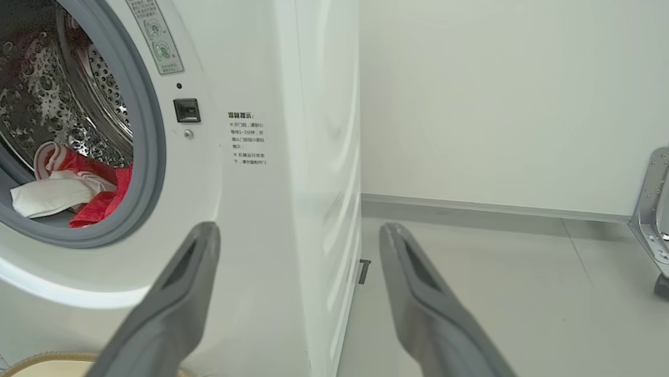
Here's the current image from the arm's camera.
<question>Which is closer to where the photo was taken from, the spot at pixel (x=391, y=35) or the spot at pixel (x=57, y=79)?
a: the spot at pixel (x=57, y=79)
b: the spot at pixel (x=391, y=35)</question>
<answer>a</answer>
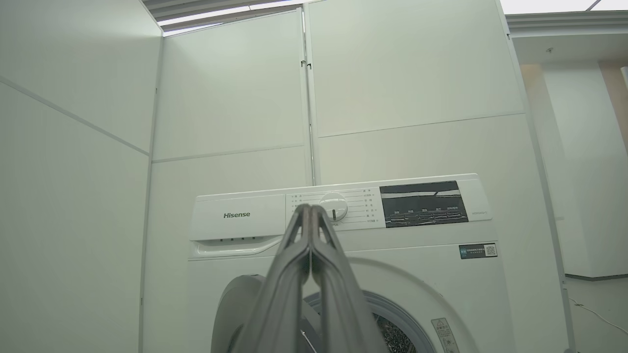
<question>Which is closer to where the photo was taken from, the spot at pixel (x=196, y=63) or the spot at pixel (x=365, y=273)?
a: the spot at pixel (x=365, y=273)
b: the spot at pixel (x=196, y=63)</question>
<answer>a</answer>
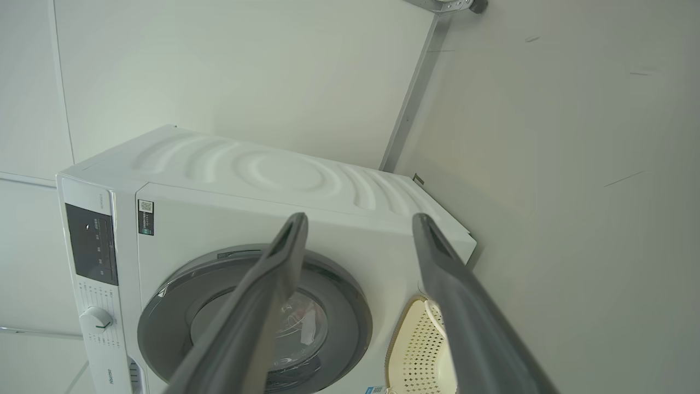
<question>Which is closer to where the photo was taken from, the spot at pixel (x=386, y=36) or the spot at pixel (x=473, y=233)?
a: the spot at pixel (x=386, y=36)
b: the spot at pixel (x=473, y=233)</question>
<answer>b</answer>
